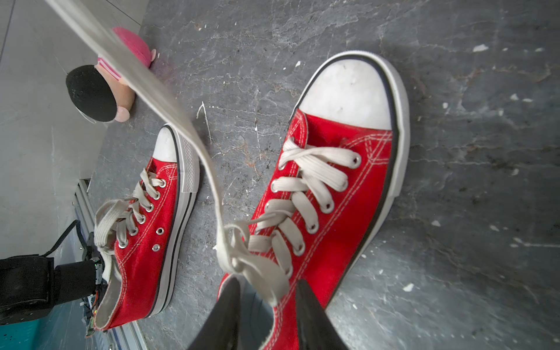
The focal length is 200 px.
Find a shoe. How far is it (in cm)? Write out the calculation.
Location: (321, 212)
Edge pixels: (271, 179), (372, 238)
Size in pixels = sqrt((372 - 271)^2 + (238 - 179)^2) = 117 px
Physical size: about 7.4 cm
Distance = focal length * physical size / size in pixels = 200 * 7.4 / 117 = 12.6 cm
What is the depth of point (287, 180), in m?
0.133
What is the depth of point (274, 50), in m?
0.230
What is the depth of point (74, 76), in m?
0.361
